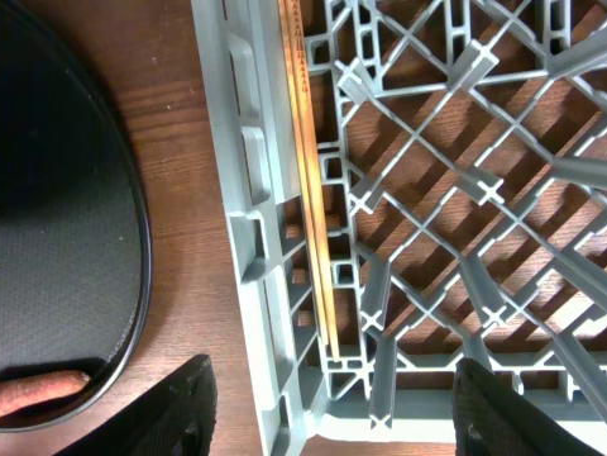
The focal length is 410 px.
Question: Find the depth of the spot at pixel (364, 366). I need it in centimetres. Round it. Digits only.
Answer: 27

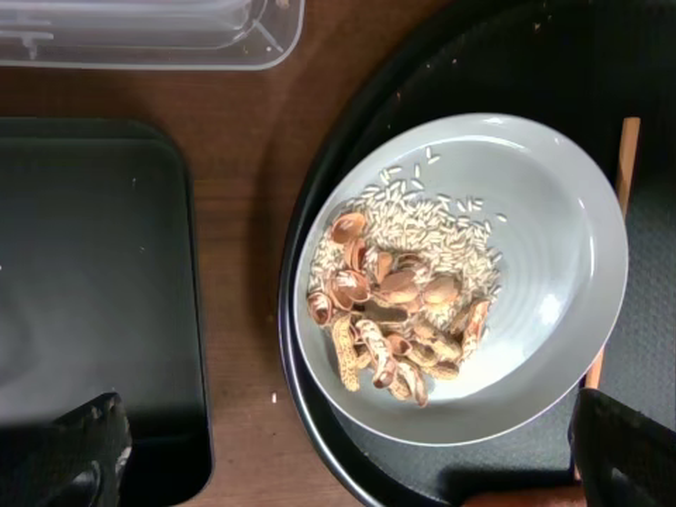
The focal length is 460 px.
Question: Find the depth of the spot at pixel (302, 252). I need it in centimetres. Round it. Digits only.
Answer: 22

